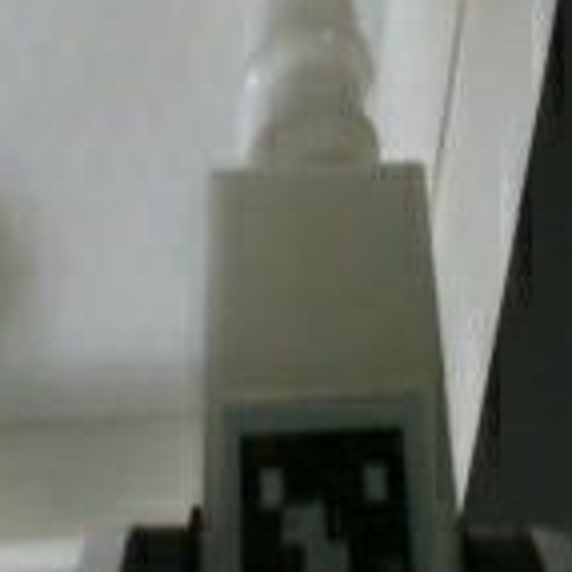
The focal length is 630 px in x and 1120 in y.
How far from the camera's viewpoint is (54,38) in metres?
0.147

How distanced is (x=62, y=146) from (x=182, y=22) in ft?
0.116

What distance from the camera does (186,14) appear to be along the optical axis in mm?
150

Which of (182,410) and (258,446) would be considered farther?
(182,410)

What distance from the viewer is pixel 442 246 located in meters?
0.154

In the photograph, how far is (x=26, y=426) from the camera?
0.601ft

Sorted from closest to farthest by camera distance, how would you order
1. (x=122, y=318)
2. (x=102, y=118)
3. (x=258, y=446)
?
(x=258, y=446) < (x=102, y=118) < (x=122, y=318)

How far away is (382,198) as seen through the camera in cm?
8.1

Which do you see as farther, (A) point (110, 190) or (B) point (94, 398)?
(B) point (94, 398)

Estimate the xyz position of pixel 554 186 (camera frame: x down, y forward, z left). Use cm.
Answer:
(-1.7, 18.7, -7.9)

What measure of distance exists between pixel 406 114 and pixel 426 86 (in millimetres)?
11

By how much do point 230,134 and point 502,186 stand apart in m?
0.068

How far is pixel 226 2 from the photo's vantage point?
0.151 metres

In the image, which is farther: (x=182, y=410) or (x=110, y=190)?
(x=182, y=410)

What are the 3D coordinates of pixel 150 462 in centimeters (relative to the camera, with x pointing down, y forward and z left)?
(2.8, 17.9, 3.8)

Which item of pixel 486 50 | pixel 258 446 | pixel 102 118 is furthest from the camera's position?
pixel 102 118

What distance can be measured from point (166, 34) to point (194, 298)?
0.046 metres

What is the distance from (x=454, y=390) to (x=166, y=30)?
9.2 cm

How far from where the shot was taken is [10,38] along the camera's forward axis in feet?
0.478

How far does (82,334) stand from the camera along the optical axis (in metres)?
0.177

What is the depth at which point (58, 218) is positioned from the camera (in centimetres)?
16.4

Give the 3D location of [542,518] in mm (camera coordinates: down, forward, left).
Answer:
(49, 242, -97)

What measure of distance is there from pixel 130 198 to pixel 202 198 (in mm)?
19
